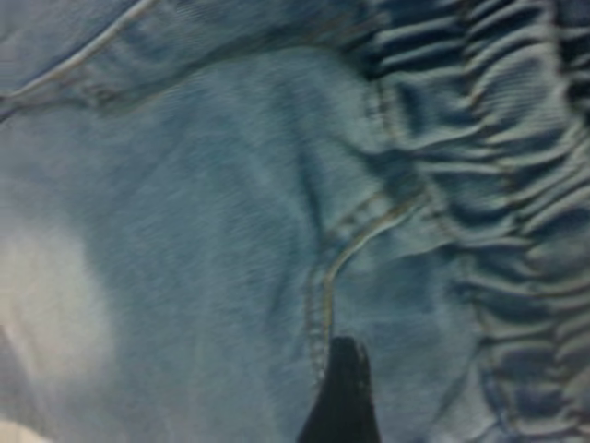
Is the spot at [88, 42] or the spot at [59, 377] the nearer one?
the spot at [88, 42]
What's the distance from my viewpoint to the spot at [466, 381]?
148 millimeters
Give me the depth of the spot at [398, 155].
136 millimeters
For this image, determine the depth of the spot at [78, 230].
274 millimeters
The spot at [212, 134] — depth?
188 millimeters
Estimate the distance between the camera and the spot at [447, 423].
157 millimeters
